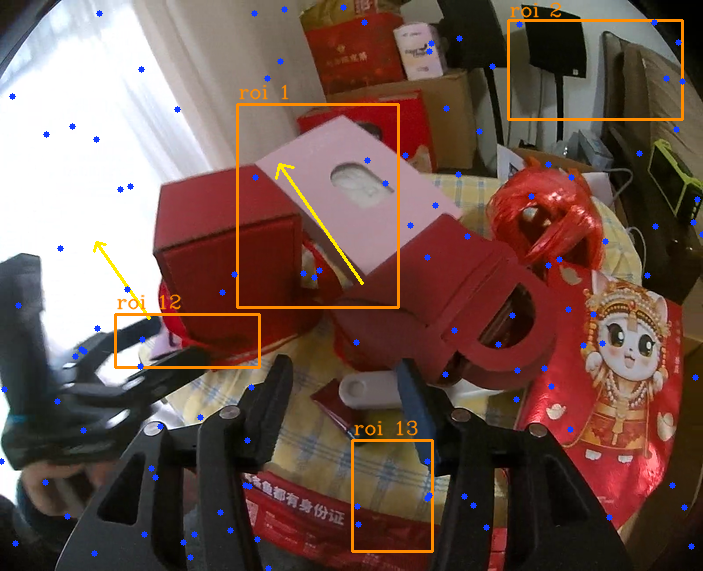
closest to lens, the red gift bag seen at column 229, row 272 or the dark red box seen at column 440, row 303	dark red box
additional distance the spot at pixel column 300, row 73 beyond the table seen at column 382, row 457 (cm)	38
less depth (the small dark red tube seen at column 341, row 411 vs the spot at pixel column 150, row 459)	spot at pixel column 150, row 459
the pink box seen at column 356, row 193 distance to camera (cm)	23
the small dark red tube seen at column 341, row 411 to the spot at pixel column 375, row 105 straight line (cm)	61
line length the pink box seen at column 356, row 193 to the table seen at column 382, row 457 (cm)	21
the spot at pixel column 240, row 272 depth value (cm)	17
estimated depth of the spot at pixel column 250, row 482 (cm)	15
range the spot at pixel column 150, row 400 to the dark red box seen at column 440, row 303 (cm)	16
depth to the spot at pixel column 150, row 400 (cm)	9
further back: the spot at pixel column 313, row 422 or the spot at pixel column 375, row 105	spot at pixel column 375, row 105
